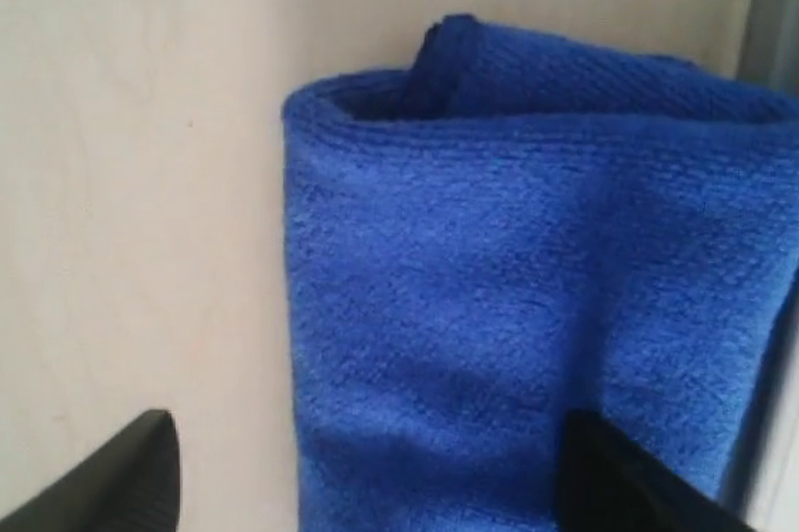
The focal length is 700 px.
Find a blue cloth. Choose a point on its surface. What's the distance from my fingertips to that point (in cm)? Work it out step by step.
Where the fingertips would meet: pixel (374, 461), depth ≈ 12.0 cm
Blue cloth: pixel (493, 303), depth ≈ 11.4 cm
Ahead = object depth - fingertip depth = 11.4 - 12.0 = -0.6 cm
Right of the fingertips ≈ 2.0 cm
Down from the fingertips ≈ -2.7 cm
Total distance = sqrt(ahead^2 + right^2 + down^2) = sqrt((-0.6)^2 + 2.0^2 + (-2.7)^2) = 3.4 cm
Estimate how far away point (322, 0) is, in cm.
12.0
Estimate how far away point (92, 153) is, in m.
0.133
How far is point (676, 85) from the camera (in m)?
0.101
